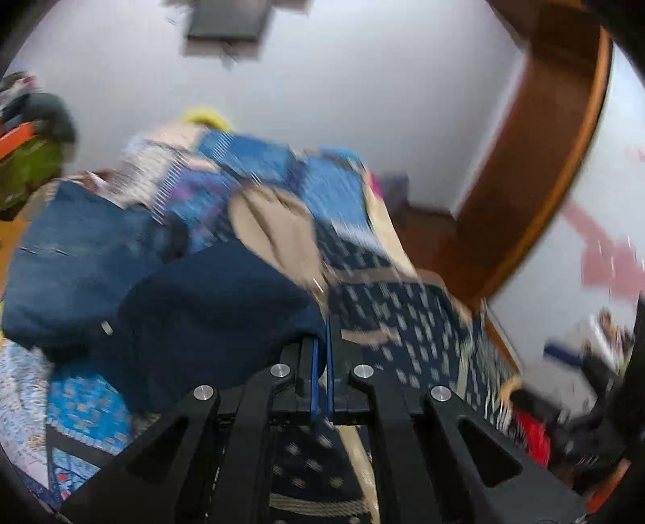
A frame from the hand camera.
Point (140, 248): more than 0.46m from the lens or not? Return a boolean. False
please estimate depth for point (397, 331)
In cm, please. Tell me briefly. The z-distance from the camera to point (397, 331) is 27.2cm.
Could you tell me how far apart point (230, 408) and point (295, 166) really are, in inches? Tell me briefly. Between point (230, 408) and point (295, 166), the distance is 24.0in.
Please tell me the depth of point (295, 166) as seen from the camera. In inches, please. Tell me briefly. The z-distance from the camera to point (295, 166) is 23.6in.
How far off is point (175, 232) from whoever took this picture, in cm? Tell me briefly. In camera coordinates, point (175, 232) has a depth of 32.8cm.
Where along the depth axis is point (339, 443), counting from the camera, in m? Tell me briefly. Measured from the camera, point (339, 443) is 0.171m away.
